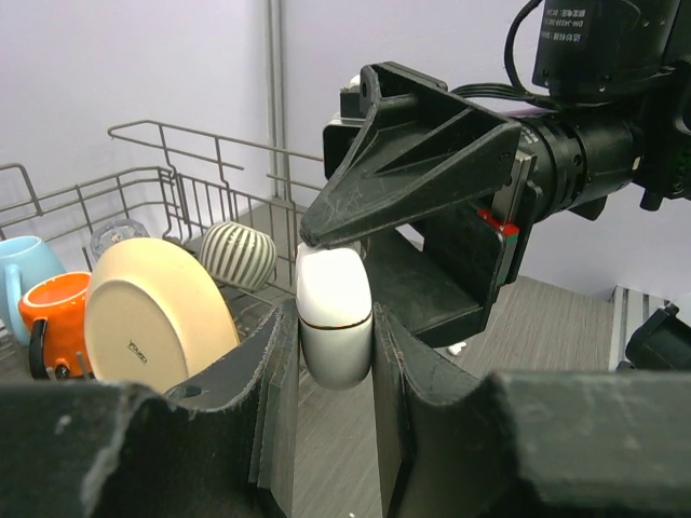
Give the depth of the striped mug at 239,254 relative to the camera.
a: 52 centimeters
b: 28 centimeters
a
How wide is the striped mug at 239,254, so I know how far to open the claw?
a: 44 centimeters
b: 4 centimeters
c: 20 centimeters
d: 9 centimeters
d
